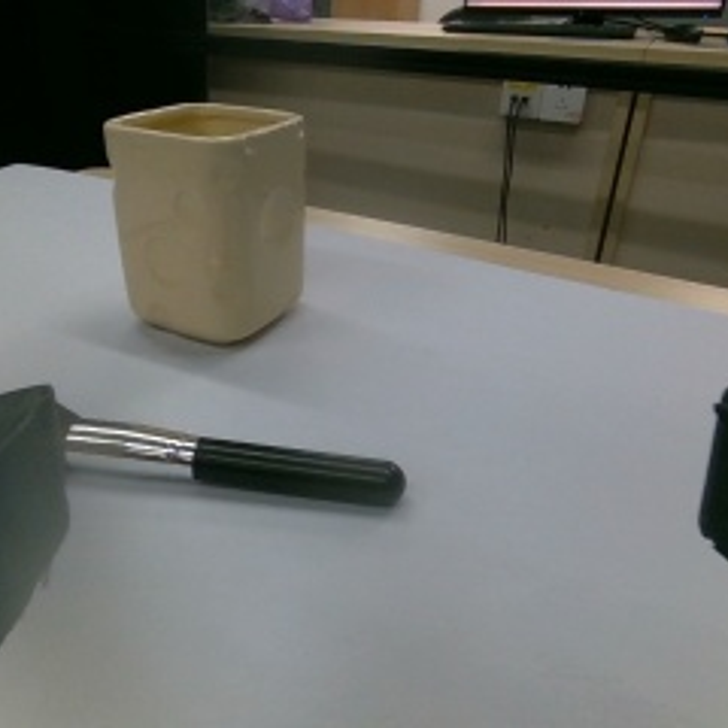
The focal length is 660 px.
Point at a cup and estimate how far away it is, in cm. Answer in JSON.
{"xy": [204, 159], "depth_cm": 29.9}
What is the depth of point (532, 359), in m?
0.347
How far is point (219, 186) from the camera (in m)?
0.305
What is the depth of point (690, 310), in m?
0.400
